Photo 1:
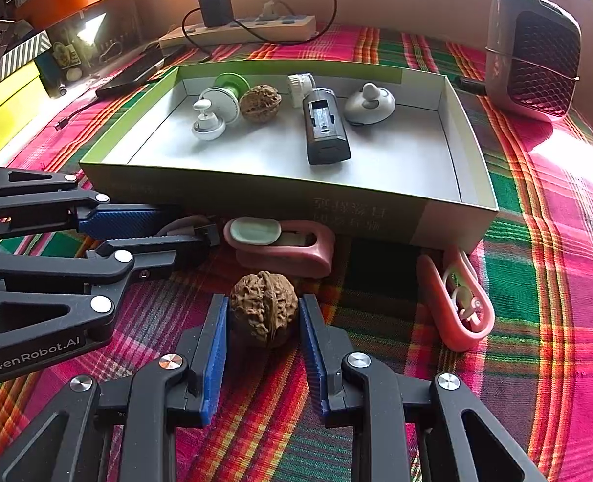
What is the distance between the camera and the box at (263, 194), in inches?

5.5 inches

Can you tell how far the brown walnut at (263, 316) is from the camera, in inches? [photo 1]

4.3 inches

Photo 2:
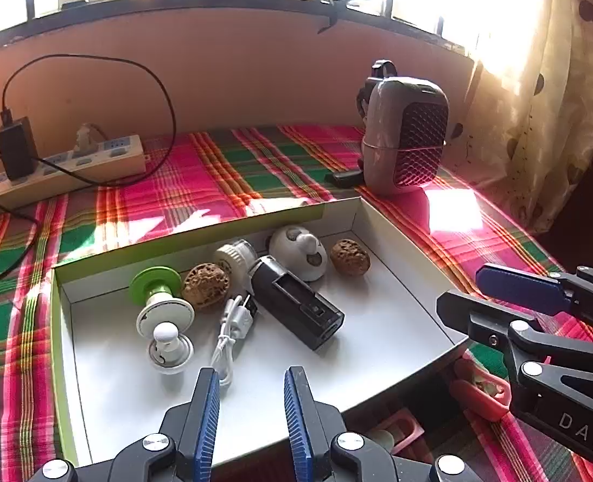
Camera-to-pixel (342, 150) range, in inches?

18.7 inches

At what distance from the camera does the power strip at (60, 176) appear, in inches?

11.7 inches

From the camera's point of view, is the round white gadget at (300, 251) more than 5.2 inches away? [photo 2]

yes

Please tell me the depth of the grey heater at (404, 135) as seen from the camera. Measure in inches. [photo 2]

12.5 inches

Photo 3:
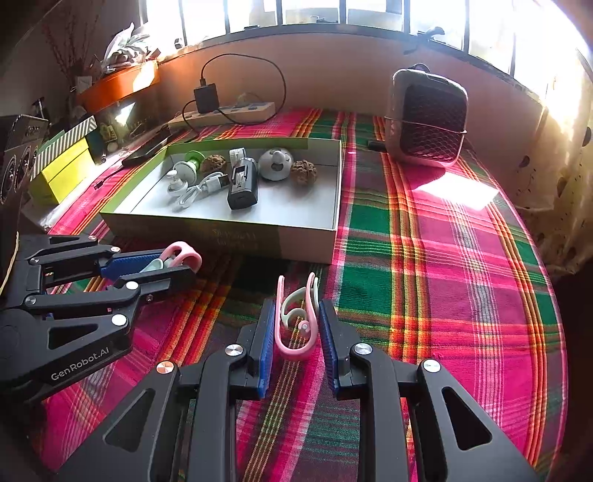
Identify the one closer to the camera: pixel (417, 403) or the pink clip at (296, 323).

pixel (417, 403)

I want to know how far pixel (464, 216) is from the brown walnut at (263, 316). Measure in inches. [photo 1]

3.9 inches

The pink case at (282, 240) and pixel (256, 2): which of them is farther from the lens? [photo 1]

pixel (256, 2)

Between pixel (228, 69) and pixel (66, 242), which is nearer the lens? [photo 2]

pixel (66, 242)

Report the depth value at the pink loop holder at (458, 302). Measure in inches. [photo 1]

4.6 inches

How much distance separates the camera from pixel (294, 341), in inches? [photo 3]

4.4 inches

